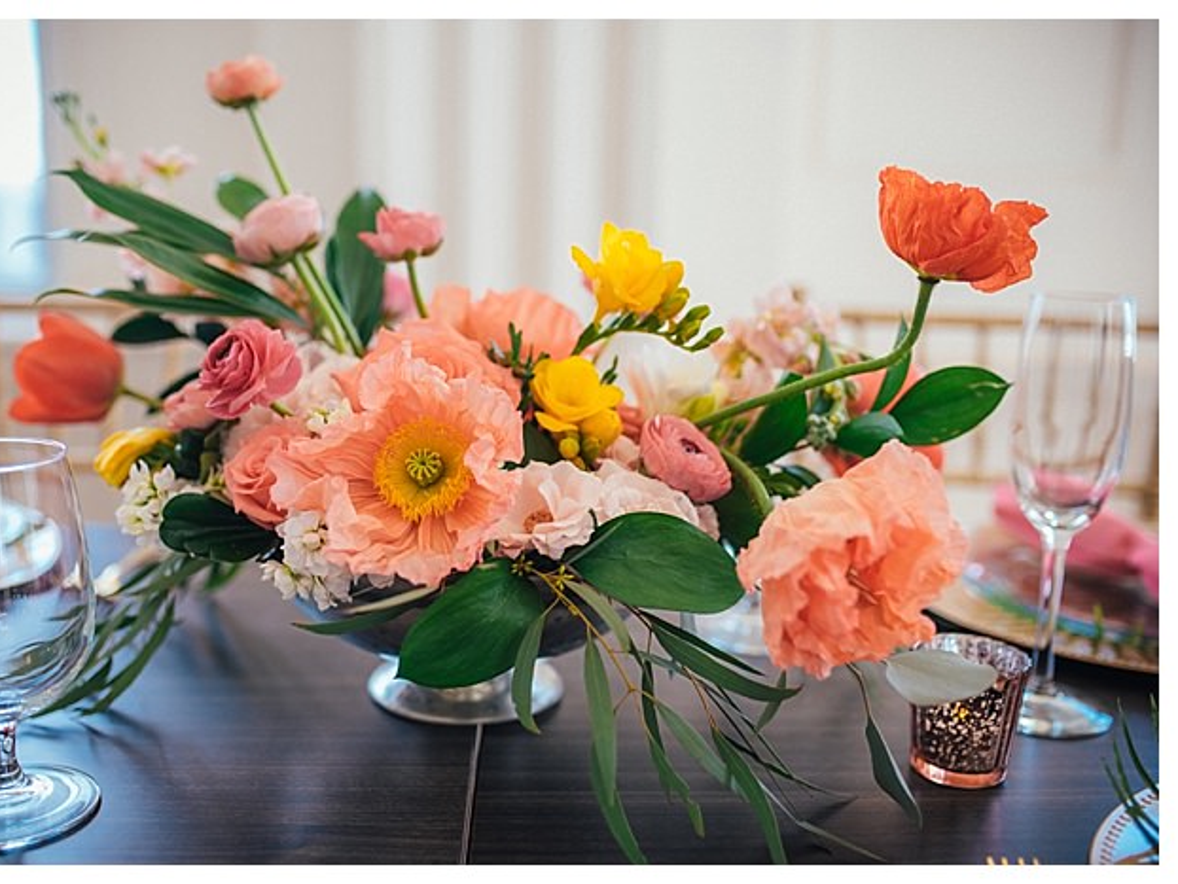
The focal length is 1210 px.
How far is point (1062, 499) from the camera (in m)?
0.855
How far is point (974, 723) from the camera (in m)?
0.740
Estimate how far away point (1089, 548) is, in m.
1.058
